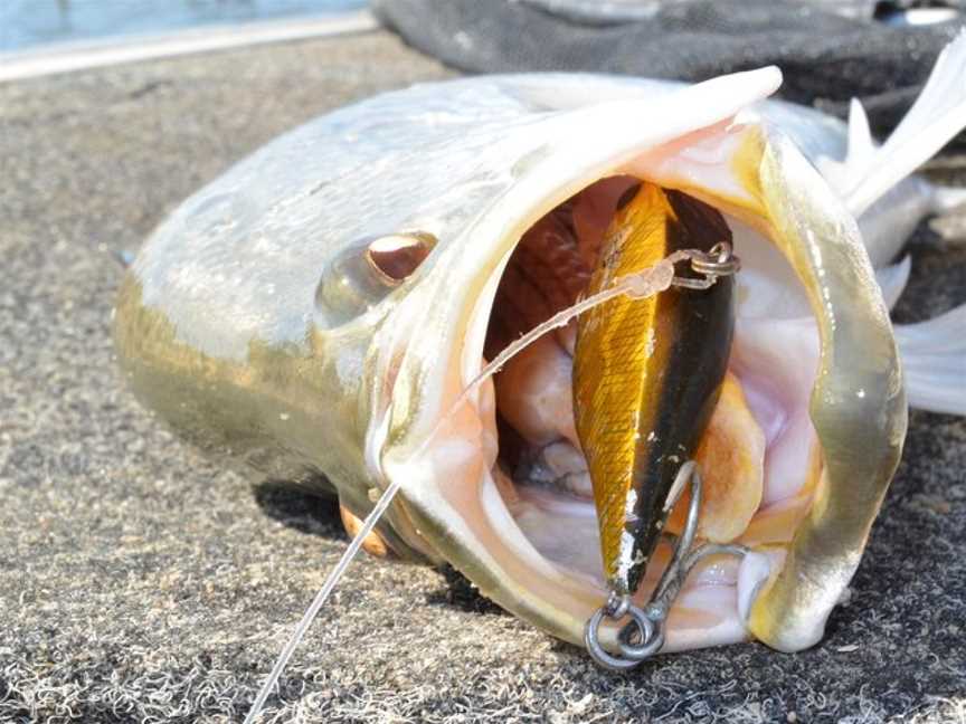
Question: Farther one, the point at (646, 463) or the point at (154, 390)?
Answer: The point at (154, 390).

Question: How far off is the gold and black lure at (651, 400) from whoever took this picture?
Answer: Roughly 35.1cm.

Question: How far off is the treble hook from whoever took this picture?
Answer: Roughly 35.4cm.

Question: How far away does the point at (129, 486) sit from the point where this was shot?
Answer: Roughly 46.3cm.

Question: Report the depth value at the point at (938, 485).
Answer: Roughly 43.4cm.

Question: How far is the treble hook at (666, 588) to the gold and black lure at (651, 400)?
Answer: Roughly 3.0cm.

